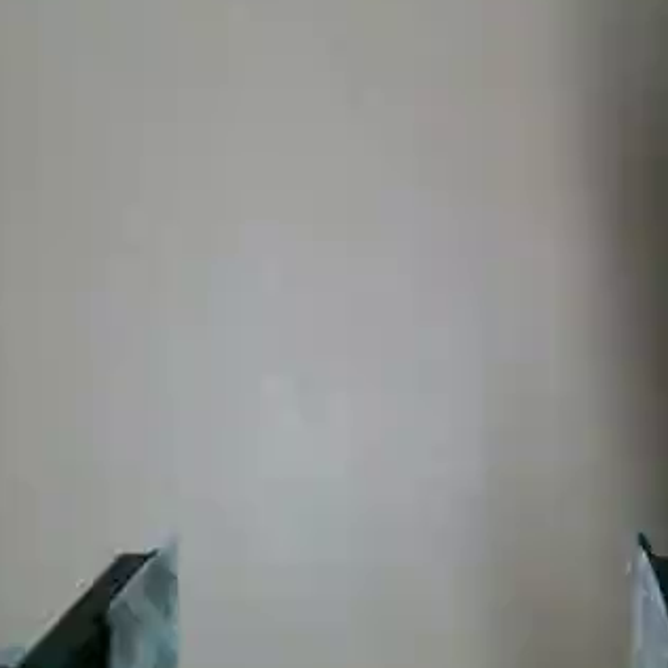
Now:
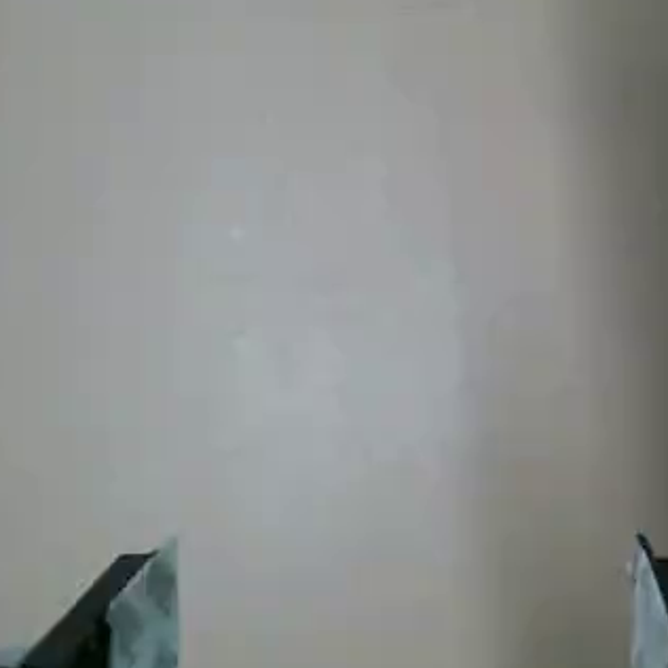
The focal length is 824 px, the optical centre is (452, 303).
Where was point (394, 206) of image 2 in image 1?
[418, 257]
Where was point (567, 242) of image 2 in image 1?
[576, 295]
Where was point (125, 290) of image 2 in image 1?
[166, 327]
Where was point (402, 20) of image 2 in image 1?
[433, 91]
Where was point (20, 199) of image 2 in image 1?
[75, 239]
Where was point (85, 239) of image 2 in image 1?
[132, 278]
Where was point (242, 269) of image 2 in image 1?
[275, 311]
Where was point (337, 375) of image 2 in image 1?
[358, 413]
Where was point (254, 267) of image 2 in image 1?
[287, 309]
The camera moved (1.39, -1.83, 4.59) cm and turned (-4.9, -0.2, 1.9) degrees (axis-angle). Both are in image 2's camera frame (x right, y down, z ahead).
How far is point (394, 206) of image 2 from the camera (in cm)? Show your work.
In image 1: (418, 257)
Lens distortion: small
Without the rotation = (418, 257) rotated by (4.9, 0.2, -1.9) degrees = (418, 187)
Shift in x = 418 - 394 = 24 px
Pixels from centre = 418 - 452 = -34 px
Depth = (focal length · move right - pixels from centre · move ahead) / shift = (824 · 1.39 - (-34) · 4.59) / 24 = (1145.36 - (-156.06)) / 24 = 1301.42 / 24 = 54.2 cm
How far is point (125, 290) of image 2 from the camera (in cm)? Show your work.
In image 1: (166, 327)
Lens distortion: small
Without the rotation = (166, 327) rotated by (4.9, 0.2, -1.9) degrees = (169, 266)
Shift in x = 169 - 125 = 44 px
Pixels from centre = 169 - 452 = -283 px
Depth = (focal length · move right - pixels from centre · move ahead) / shift = (824 · 1.39 - (-283) · 4.59) / 44 = (1145.36 - (-1298.97)) / 44 = 2444.33 / 44 = 55.6 cm
